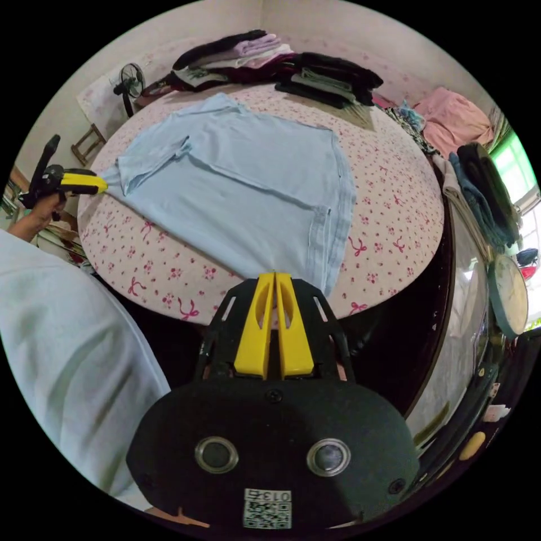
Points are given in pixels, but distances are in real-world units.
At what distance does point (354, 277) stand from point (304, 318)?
0.13m

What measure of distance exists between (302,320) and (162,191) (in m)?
0.26

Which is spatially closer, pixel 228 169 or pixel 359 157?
pixel 228 169

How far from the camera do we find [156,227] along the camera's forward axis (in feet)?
0.58

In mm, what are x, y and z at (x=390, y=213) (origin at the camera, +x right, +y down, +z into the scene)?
(197, -102, 206)

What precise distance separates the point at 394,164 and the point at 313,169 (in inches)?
9.65

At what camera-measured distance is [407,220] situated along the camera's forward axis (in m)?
0.21

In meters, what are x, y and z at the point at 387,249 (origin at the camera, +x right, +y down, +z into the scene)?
(0.169, -0.037, 0.191)

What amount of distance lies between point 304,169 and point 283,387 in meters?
0.26

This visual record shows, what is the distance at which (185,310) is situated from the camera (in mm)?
158

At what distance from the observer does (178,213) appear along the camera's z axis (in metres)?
0.18

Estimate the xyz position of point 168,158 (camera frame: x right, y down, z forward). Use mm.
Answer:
(-180, -205, 196)

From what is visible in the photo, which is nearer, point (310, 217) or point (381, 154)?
point (310, 217)

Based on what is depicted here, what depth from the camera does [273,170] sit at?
0.661 feet

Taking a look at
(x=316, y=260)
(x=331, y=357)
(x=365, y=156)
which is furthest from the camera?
(x=365, y=156)

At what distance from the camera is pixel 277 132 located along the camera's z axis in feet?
0.76

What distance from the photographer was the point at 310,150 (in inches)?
8.75

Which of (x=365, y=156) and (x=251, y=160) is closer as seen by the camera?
(x=251, y=160)

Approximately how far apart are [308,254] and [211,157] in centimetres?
21.8

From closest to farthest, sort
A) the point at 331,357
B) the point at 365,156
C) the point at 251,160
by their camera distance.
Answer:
the point at 331,357
the point at 251,160
the point at 365,156

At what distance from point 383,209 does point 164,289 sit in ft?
1.10

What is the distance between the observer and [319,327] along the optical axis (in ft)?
0.25

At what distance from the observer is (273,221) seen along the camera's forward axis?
18.2 cm
